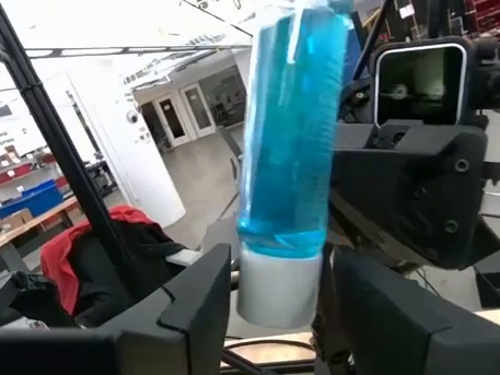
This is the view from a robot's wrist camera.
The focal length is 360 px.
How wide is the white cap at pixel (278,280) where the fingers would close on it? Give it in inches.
Around 1.0 inches across.
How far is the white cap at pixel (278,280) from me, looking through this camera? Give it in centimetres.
Roughly 10.7 centimetres.
